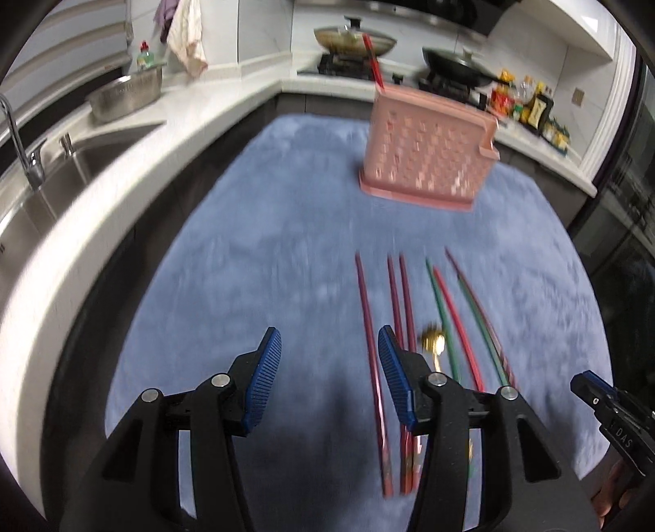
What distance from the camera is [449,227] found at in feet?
1.036

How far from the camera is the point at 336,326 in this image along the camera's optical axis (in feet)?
0.724

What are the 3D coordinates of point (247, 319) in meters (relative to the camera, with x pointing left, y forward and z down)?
(0.074, 0.217, 0.049)

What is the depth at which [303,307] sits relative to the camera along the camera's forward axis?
0.753 feet

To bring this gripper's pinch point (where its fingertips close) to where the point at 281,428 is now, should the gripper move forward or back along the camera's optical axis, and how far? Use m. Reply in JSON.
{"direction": "forward", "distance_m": 0.034}

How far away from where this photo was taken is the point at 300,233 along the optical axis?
0.284 meters

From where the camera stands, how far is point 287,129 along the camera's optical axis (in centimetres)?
45.1

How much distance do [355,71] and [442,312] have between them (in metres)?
0.915

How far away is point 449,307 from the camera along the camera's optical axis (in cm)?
24.0

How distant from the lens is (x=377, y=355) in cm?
20.8

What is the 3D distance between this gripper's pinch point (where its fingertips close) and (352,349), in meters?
0.090

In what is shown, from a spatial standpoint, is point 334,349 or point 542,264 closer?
point 334,349

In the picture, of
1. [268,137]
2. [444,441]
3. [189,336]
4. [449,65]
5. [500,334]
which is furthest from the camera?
[449,65]

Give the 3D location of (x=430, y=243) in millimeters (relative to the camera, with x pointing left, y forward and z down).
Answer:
(-127, 294, -28)

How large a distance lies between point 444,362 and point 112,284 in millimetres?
369

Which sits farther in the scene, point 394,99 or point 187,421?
point 394,99

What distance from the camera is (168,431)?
5.7cm

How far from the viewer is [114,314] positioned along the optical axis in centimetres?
22.0

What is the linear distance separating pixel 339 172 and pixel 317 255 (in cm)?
16.8

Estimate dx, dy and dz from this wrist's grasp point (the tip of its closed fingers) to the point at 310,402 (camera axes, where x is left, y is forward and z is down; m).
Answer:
(0.014, 0.049, 0.074)

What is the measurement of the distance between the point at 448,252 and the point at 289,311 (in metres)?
0.202

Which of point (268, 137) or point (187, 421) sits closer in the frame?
point (187, 421)

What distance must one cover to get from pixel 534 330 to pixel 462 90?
3.191ft

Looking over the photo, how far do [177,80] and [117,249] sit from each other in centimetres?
75.8

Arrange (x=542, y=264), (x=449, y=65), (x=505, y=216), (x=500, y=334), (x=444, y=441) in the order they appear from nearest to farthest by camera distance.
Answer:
(x=444, y=441)
(x=500, y=334)
(x=542, y=264)
(x=505, y=216)
(x=449, y=65)

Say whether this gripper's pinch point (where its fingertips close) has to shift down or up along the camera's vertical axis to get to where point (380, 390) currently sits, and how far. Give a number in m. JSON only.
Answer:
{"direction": "down", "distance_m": 0.069}

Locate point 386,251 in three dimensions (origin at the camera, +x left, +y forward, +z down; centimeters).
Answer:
(-6.6, 27.9, -1.6)
